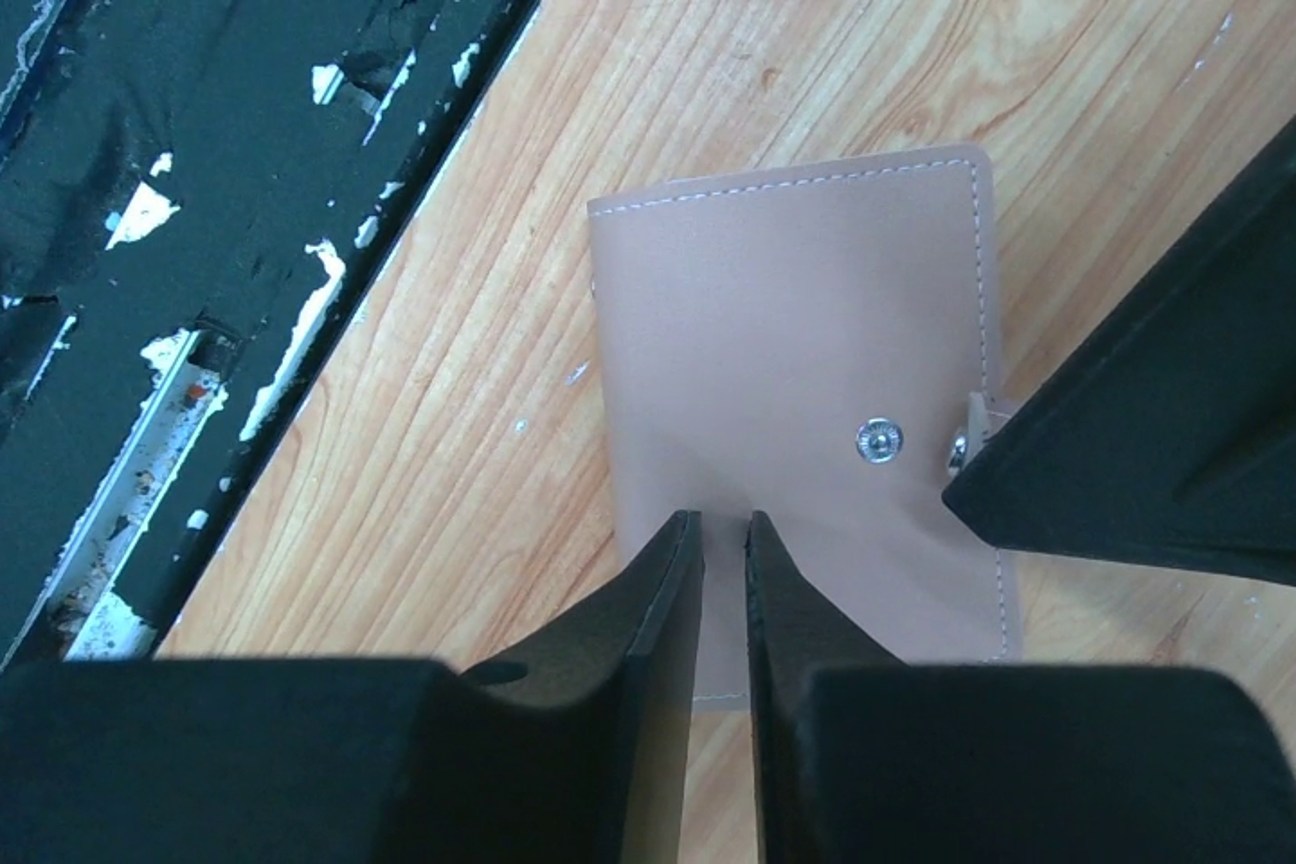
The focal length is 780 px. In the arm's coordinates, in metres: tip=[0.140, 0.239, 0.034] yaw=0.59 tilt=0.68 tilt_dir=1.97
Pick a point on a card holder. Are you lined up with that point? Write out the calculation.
Card holder: pixel (798, 283)
Where the gripper would land if lowered straight down: (715, 513)
Gap right in the picture ~ 0.018 m
Gap up in the picture ~ 0.046 m
Picture right, in the arm's axes = (cos(yaw), sin(yaw)) = (cos(0.59), sin(0.59)) = (0.831, 0.556)
Picture up, in the arm's axes = (-sin(yaw), cos(yaw)) = (-0.556, 0.831)
Move = gap right * picture right + gap up * picture up = 0.018 * (0.831, 0.556) + 0.046 * (-0.556, 0.831) = (-0.011, 0.048) m
Goal = tip + move = (0.140, 0.239) + (-0.011, 0.048) = (0.129, 0.287) m
Distance to move = sqrt((-0.011)**2 + 0.048**2) = 0.049 m
Lined up (within 0.02 m)? 0.049 >= 0.02, so no
